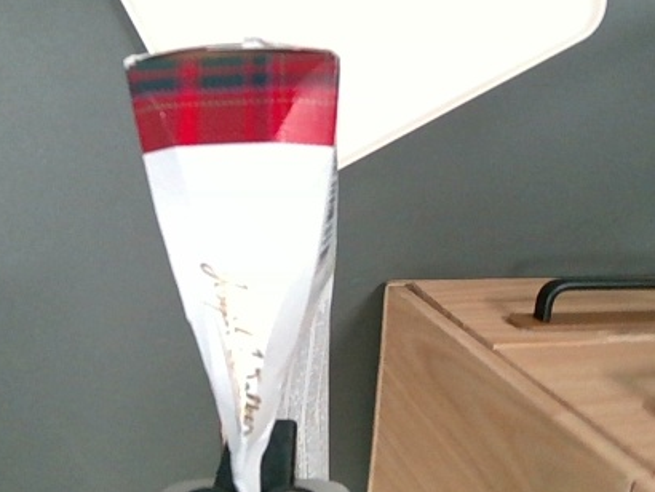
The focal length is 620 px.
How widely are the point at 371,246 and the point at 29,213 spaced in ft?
0.94

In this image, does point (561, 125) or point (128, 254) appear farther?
point (561, 125)

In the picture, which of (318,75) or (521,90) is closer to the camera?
(318,75)

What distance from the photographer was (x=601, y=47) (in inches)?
22.58

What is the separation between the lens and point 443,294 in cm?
53.4

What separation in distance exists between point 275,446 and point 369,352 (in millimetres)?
453

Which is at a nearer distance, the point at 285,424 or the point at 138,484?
the point at 285,424

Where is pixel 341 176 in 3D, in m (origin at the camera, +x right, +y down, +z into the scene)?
(0.011, -0.060, 0.537)

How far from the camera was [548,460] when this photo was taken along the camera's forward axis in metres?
0.34

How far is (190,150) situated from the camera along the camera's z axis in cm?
12.7

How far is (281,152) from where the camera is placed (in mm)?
128

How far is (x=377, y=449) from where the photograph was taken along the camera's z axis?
582 mm

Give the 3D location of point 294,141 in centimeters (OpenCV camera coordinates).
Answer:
(-0.7, -2.2, 12.8)

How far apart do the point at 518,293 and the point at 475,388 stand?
0.17m

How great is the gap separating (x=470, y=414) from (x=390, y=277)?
0.18m

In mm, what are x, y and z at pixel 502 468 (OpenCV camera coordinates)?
(107, 136, 381)

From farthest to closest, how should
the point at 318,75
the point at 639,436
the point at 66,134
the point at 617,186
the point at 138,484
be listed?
the point at 617,186 > the point at 138,484 > the point at 66,134 > the point at 639,436 > the point at 318,75

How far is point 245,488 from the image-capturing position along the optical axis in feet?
0.40

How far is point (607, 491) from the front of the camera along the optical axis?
0.30m

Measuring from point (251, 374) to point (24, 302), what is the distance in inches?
16.82

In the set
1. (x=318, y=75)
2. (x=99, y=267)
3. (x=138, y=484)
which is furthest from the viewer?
(x=138, y=484)

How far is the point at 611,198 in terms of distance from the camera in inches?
24.22

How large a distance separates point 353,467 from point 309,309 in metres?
0.52
